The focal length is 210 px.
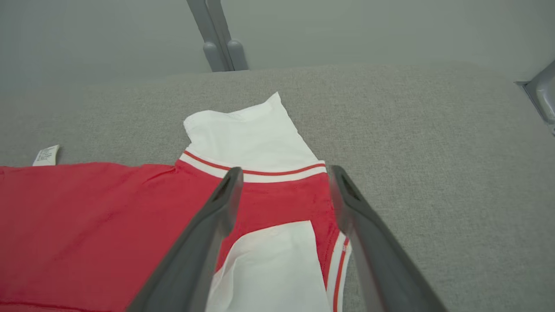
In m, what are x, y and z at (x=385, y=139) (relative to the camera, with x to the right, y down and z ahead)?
(0.129, -0.018, 0.254)

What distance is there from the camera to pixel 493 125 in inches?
10.35

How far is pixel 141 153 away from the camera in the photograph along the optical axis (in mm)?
258

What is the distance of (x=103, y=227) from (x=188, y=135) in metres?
0.13

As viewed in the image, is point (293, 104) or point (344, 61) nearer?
point (293, 104)

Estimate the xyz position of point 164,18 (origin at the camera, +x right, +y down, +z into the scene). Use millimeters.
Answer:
(-274, -332, 510)

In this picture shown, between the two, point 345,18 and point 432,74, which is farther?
point 345,18

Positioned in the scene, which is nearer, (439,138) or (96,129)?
(439,138)

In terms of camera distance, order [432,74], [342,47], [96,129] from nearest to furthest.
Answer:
[96,129] → [432,74] → [342,47]

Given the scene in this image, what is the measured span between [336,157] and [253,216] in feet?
0.37

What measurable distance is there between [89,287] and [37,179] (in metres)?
0.16

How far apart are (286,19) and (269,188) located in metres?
0.46

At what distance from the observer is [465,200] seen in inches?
8.59

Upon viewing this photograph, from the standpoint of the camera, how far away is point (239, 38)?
1.834 ft

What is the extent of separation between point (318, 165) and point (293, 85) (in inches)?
5.47

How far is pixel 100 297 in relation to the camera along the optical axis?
0.618 ft

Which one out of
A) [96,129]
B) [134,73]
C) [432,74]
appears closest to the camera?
[96,129]

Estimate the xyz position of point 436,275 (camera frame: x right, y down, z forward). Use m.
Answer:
(0.144, 0.109, 0.188)

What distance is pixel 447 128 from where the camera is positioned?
26.0cm

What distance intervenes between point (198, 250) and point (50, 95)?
454 mm

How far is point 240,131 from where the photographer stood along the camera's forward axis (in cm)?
26.0

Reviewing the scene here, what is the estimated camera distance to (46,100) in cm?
32.6

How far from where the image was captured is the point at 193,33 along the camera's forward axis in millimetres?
545
